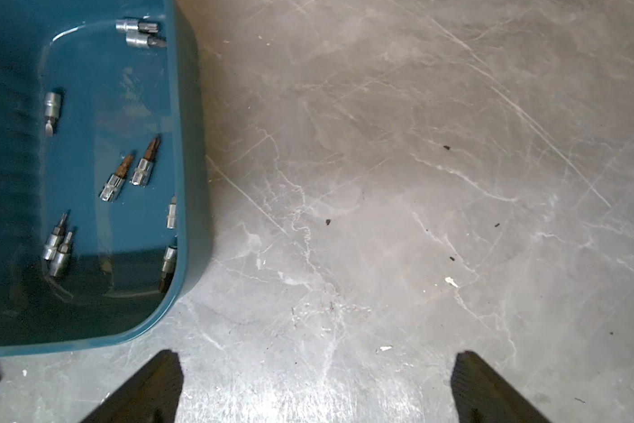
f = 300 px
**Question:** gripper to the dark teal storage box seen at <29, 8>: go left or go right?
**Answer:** left

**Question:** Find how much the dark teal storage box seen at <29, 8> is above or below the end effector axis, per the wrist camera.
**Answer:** up: 101 mm

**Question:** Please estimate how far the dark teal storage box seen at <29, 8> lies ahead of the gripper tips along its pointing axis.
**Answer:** 203 mm

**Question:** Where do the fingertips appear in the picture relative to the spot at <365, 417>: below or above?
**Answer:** above

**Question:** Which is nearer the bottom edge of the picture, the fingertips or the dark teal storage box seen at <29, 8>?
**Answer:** the fingertips

